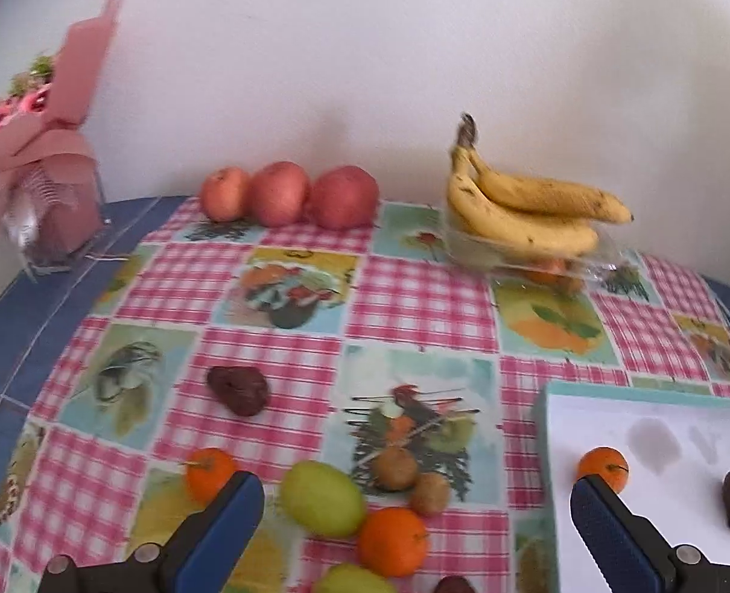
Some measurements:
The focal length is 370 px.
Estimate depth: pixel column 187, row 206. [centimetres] About 49.5 cm
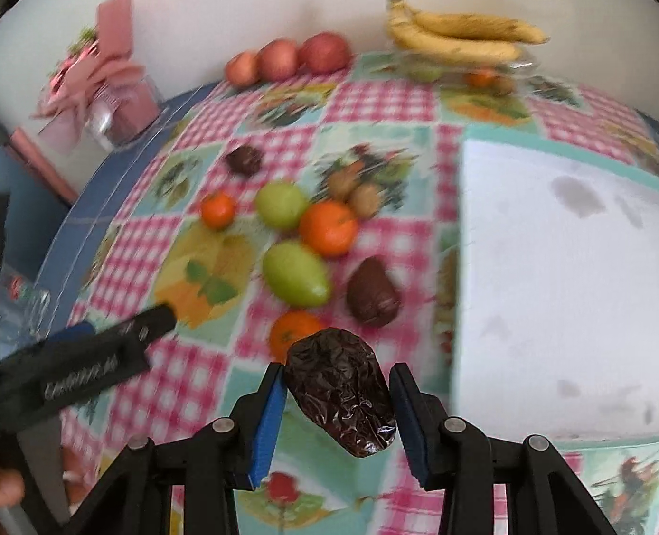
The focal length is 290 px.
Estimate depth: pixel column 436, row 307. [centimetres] About 17.6 cm
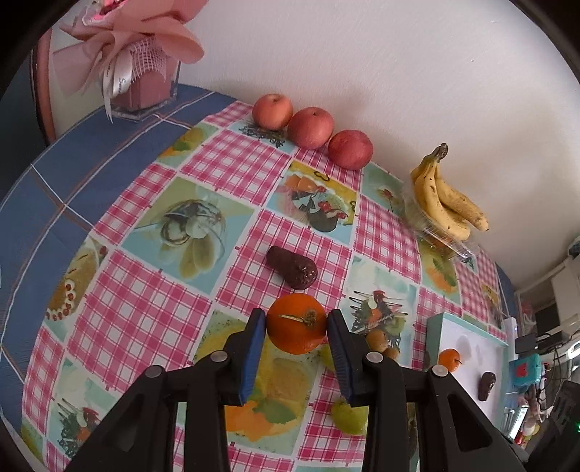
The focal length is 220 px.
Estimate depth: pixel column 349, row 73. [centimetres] About 29.7 cm
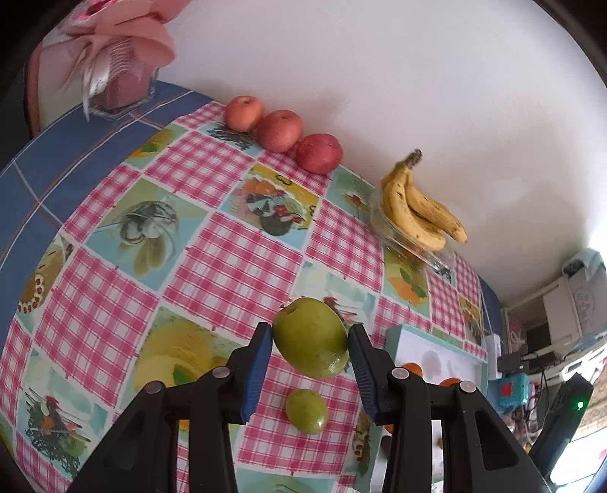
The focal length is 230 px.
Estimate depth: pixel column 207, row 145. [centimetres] About 30.0 cm
